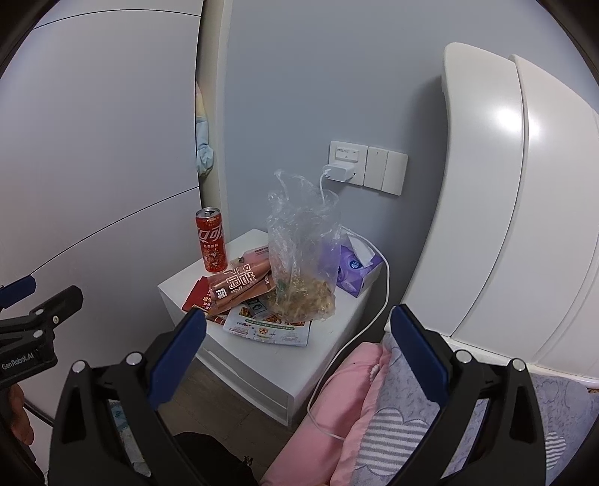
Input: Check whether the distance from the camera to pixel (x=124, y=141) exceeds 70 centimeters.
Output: no
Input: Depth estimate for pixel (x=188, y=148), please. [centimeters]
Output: 56.3 centimeters
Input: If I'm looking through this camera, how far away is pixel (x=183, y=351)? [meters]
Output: 0.080 meters
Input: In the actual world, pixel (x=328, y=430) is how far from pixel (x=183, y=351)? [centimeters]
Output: 32.5 centimeters
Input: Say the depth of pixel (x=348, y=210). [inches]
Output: 20.6 inches
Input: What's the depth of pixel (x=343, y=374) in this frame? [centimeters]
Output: 35.4 centimeters
